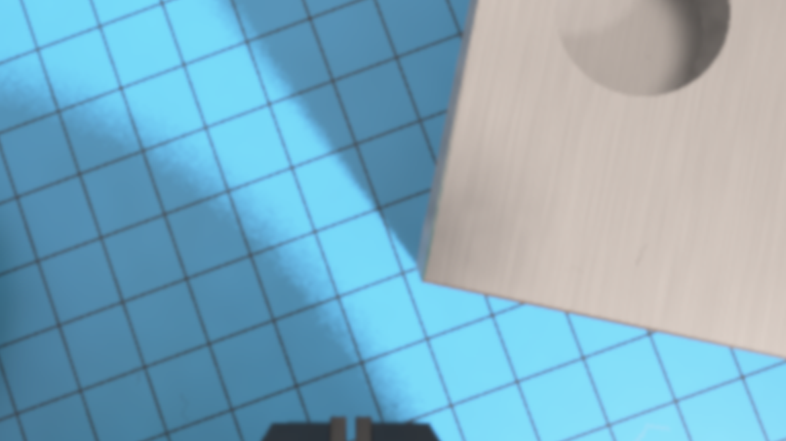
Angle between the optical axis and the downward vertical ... 1 degree
